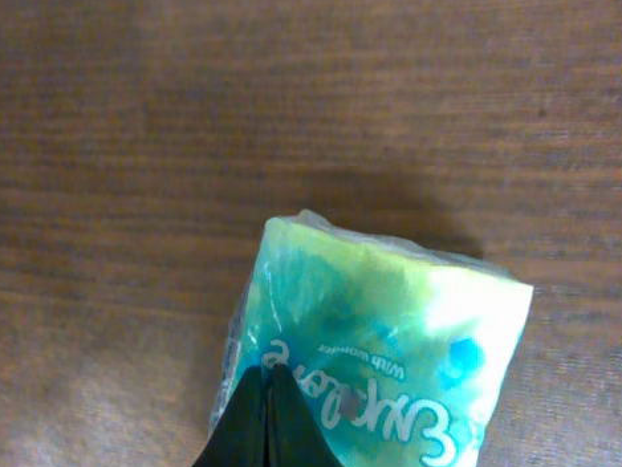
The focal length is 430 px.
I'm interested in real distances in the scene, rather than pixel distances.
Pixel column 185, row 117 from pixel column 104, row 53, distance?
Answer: 1.3 inches
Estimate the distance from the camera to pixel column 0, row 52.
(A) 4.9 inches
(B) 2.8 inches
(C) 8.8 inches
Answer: (A)
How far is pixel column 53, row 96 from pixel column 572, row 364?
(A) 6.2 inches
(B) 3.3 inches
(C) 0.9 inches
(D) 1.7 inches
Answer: (A)
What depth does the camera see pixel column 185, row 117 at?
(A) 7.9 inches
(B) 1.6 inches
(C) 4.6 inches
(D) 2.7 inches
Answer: (C)
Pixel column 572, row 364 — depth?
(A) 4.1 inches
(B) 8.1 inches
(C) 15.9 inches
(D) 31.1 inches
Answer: (A)
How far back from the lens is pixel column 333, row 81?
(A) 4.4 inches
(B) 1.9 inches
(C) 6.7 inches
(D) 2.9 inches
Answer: (A)
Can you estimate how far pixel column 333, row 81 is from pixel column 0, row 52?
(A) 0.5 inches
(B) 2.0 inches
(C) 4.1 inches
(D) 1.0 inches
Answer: (C)
